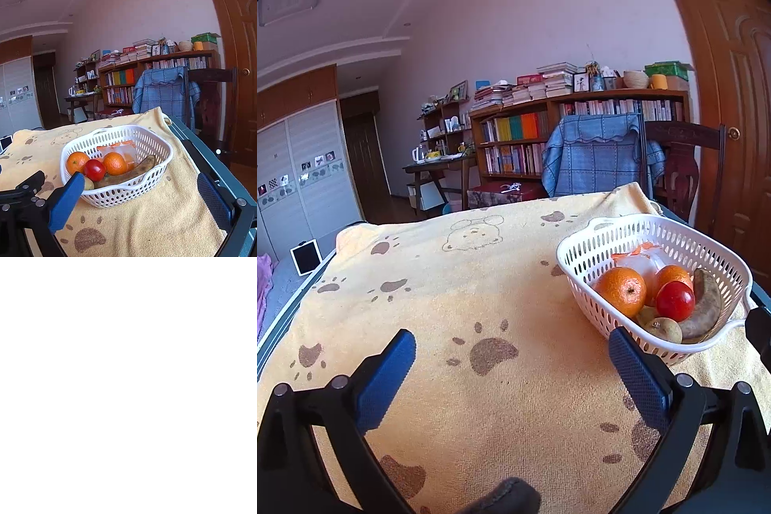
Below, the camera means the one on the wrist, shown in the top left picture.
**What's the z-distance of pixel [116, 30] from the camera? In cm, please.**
around 181.6 cm

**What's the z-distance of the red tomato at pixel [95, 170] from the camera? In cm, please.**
around 17.4 cm

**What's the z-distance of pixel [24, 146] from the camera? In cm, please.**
around 44.5 cm

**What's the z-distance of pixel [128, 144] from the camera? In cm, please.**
around 29.0 cm

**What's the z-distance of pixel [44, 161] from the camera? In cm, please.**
around 32.8 cm

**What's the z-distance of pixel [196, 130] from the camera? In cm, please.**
around 108.6 cm

